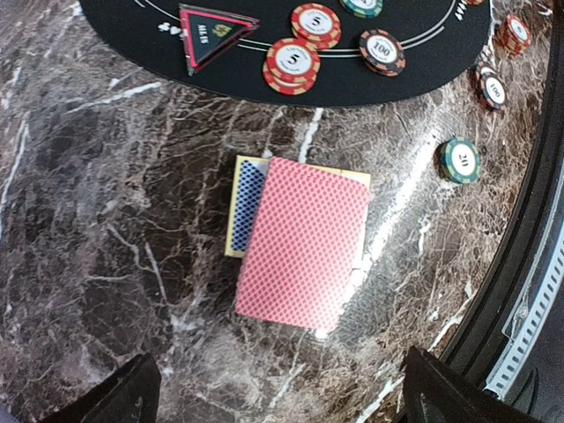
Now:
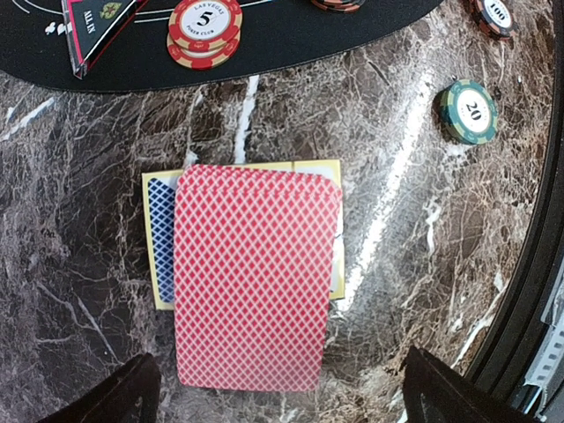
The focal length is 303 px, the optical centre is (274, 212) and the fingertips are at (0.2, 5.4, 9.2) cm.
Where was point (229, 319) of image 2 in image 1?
[286, 263]
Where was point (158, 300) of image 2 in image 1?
[228, 248]
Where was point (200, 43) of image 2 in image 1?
[288, 76]
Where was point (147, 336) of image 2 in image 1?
[200, 282]
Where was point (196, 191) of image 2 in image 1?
[282, 173]
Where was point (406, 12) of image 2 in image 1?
[428, 83]
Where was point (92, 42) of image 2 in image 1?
[205, 51]
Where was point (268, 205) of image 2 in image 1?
[326, 192]
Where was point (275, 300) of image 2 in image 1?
[315, 257]
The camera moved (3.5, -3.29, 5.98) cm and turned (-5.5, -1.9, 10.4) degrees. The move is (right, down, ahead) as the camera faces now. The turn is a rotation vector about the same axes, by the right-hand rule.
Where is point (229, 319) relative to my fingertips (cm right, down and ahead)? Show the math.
In image 1: (286, 263)
Lens distortion: small
Corrected for the turn = (286, 263) rotated by (5.5, 1.9, -10.4) degrees = (302, 230)
Parallax in y = 230 − 319 = -89 px
Pixels from centre = 230 − 212 = 18 px
Depth = (focal length × move down − pixels from centre × move ahead) / parallax = (303 × (-3.29) − 18 × 5.98) / (-89) = (-996.87 − 107.64) / (-89) = -1104.51 / (-89) = 12.4 cm
Right of the camera ≈ -1.9 cm
Down from the camera ≈ 4.6 cm
Offset = (right, down, depth) − fingertips = (-1.9, 4.6, 12.4) − (0.2, 5.4, 9.2) = (-2.1, -0.8, 3.2) cm
Would the fingertips close on that exact spot? no
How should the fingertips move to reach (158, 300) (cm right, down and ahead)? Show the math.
In image 1: (228, 248)
Lens distortion: too large to triangulate
Depth ≈ 13.1 cm
Right of the camera ≈ -5.5 cm
Down from the camera ≈ 4.1 cm
Offset = (right, down, depth) − fingertips = (-5.5, 4.1, 13.1) − (0.2, 5.4, 9.2) = (-5.7, -1.3, 3.9) cm
Would the fingertips close on that exact spot? no
